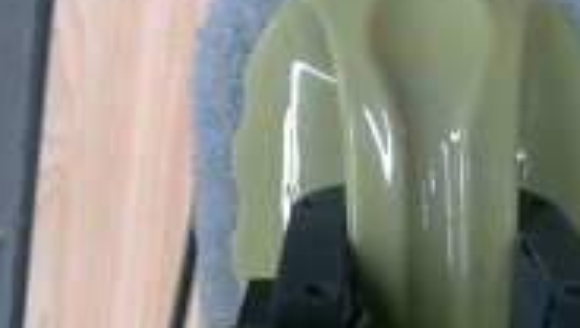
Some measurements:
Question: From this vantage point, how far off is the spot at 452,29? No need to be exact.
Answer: 9 centimetres

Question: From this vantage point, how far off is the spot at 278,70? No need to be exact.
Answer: 10 centimetres

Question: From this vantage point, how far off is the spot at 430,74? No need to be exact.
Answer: 9 centimetres

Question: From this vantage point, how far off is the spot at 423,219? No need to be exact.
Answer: 8 centimetres

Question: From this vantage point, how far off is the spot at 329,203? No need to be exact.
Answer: 10 centimetres

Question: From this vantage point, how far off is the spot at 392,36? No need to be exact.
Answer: 9 centimetres

